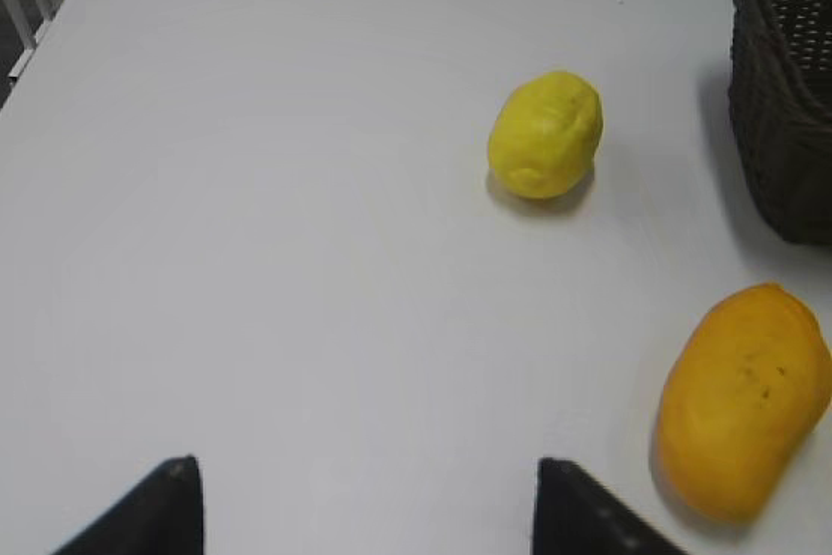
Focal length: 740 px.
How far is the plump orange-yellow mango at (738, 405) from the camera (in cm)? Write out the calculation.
True size ~ 11.4 cm
Opposite edges: (677, 500), (804, 304)
Size in pixels = sqrt((804 - 677)**2 + (500 - 304)**2) = 234 px
Distance = focal length * true size / size in pixels = 740 * 11.4 / 234 = 36.1 cm
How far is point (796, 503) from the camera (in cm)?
36.3
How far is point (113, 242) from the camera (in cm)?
47.1
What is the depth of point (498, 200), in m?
0.48
